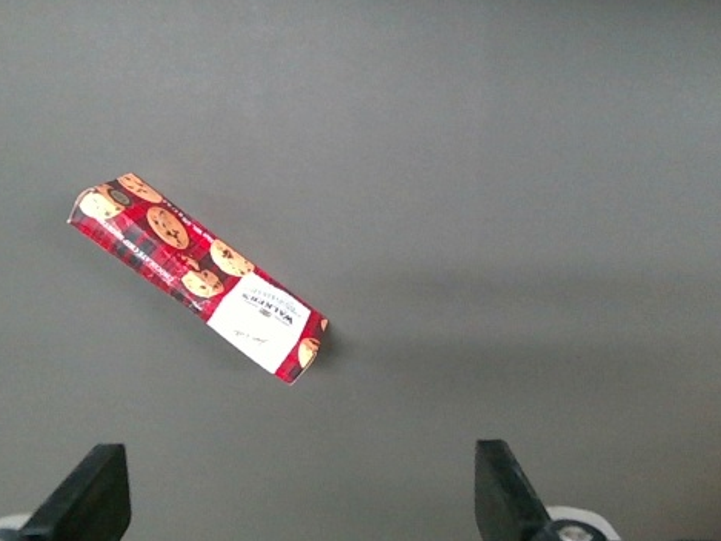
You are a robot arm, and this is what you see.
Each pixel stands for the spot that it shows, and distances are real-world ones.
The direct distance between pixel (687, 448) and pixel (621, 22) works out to 42.1 cm.
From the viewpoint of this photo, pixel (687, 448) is 61.8 cm away.
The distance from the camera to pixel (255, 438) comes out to 59.5 cm.
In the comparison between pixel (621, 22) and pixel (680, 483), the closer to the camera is pixel (621, 22).
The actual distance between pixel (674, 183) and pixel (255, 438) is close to 46.5 cm.
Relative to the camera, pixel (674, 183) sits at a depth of 55.2 cm.
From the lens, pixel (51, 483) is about 64.1 cm away.
